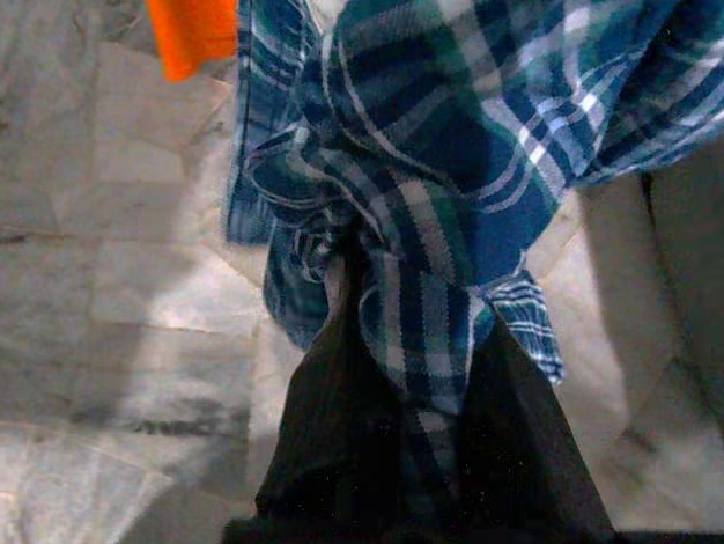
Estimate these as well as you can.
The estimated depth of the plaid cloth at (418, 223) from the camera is 5.9cm.
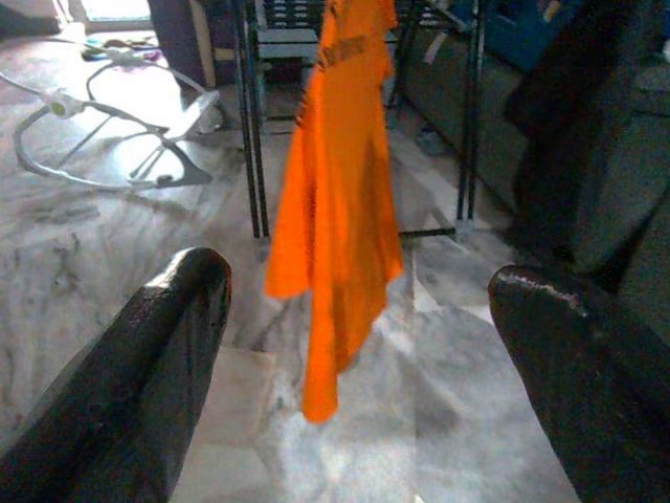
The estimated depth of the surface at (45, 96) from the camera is 110.4cm.
